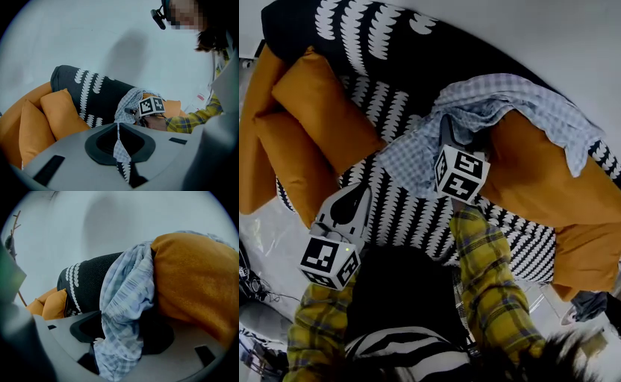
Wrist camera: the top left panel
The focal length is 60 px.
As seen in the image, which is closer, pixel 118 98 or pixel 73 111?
pixel 73 111

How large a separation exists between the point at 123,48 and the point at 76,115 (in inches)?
17.80

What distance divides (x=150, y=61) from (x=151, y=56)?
31 mm

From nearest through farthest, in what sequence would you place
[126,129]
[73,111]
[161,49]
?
[126,129] < [73,111] < [161,49]

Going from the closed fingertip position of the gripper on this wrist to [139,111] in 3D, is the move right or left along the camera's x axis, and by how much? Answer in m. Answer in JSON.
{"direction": "right", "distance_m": 0.090}

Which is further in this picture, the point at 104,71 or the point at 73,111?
the point at 104,71

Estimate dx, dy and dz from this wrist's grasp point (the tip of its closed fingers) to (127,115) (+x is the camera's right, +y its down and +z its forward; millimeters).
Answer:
(48, 59, 198)

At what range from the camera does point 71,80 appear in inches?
11.05

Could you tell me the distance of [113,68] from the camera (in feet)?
1.098

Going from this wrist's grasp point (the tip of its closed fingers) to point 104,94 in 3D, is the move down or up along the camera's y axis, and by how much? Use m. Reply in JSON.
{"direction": "up", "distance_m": 0.058}

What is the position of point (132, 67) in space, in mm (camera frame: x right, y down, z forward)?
(92, -178, 337)

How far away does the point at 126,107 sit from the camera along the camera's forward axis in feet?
1.050

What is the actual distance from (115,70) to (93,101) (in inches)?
9.47

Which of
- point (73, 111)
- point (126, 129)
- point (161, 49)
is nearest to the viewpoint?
point (126, 129)

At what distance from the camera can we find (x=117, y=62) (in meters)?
0.318

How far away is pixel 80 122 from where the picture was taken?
0.750ft

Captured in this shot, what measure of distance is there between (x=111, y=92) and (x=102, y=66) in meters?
0.170

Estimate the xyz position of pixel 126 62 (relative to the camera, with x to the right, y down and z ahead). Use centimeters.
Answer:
(5.4, -20.3, 32.2)

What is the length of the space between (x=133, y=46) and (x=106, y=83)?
0.284m

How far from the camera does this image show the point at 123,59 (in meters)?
0.310

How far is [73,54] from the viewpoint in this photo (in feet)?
0.871

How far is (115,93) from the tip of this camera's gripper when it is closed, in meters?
0.241

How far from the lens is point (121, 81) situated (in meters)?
0.363

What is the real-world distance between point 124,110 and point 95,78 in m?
0.251

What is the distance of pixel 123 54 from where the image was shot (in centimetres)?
29.9

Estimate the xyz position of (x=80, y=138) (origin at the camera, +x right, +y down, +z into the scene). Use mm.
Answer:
(-45, 52, 51)

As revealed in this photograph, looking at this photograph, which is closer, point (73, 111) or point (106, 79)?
point (73, 111)
